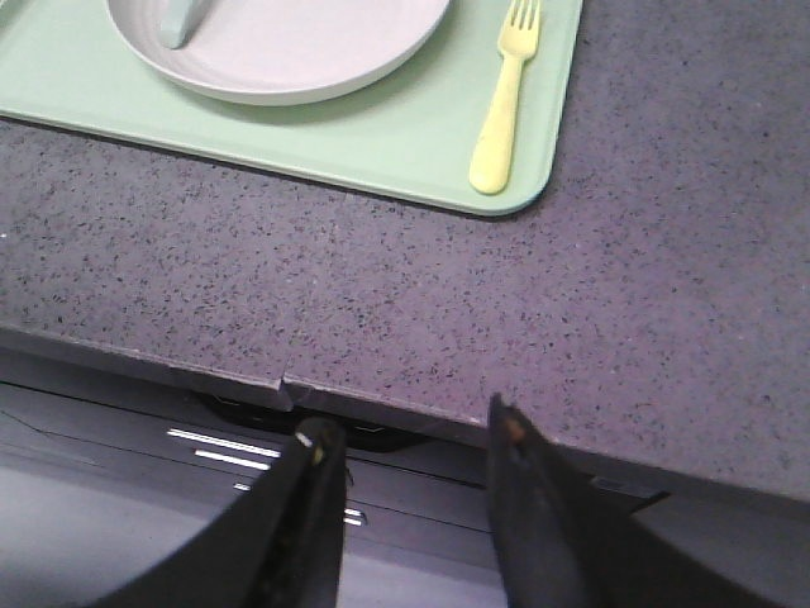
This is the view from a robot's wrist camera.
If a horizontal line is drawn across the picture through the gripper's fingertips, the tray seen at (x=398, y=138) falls above it.
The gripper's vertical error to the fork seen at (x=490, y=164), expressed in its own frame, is 1.3 centimeters up.
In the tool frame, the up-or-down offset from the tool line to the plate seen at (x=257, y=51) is 7.3 centimeters up.
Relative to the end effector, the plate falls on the left.
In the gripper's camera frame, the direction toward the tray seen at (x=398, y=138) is up.
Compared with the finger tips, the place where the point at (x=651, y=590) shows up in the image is lower.
